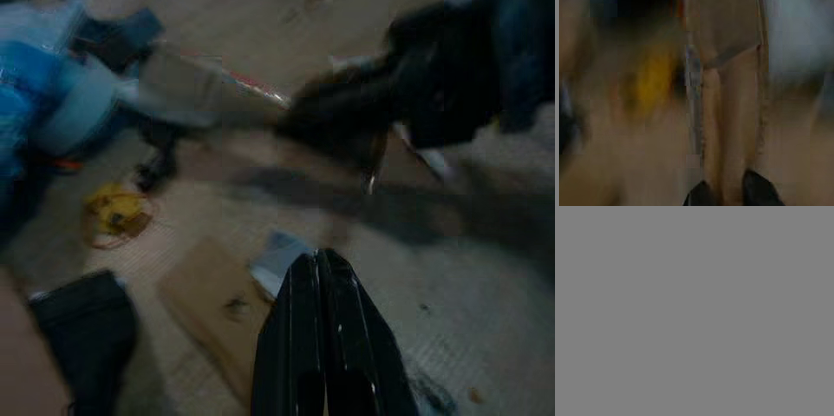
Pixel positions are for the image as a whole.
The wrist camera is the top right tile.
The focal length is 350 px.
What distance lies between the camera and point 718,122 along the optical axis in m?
0.112

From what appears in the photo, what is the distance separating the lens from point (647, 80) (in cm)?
25.2

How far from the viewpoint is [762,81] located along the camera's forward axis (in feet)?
0.388

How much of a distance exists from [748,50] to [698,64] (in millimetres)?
18

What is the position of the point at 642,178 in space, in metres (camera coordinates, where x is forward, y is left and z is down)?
(0.203, 0.031, 0.044)

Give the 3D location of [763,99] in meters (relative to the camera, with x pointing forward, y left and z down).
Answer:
(0.116, -0.022, -0.001)

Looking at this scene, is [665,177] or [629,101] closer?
[665,177]

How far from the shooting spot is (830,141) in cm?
17.1

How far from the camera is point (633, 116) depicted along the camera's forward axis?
0.781 ft

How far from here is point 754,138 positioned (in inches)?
4.30

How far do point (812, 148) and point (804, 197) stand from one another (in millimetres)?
26

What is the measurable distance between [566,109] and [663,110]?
7.9 centimetres

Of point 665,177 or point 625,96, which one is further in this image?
point 625,96

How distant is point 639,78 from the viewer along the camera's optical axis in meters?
0.258

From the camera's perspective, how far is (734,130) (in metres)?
0.109

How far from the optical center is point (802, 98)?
18.5cm

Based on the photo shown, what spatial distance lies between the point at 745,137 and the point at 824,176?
0.236ft

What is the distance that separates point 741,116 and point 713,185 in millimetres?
24

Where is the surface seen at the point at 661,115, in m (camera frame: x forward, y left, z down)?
(0.229, 0.022, 0.009)

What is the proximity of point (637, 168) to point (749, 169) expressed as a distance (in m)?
0.119
